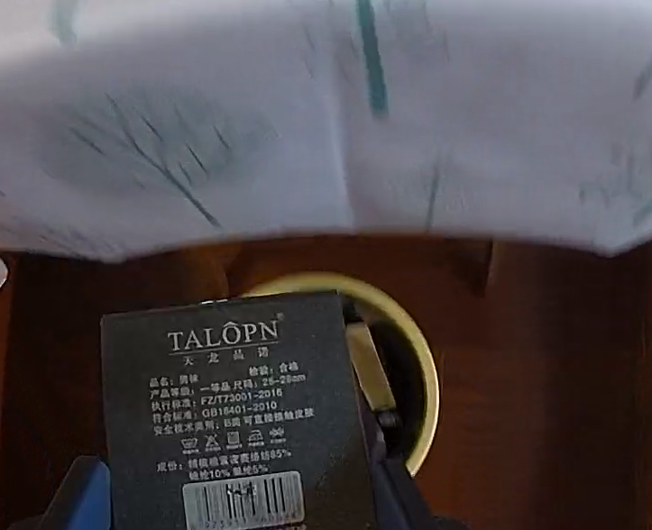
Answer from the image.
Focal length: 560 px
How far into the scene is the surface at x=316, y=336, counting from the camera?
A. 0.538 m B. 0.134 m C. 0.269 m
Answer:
B
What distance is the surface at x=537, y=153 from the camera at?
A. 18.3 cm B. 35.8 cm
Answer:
A
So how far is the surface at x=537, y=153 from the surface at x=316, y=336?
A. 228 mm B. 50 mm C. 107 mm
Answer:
C
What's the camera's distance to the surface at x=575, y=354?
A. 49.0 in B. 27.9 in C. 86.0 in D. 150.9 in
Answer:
B
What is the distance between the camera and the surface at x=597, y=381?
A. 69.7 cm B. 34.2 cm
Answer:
A
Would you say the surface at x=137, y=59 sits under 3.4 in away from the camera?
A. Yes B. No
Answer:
B
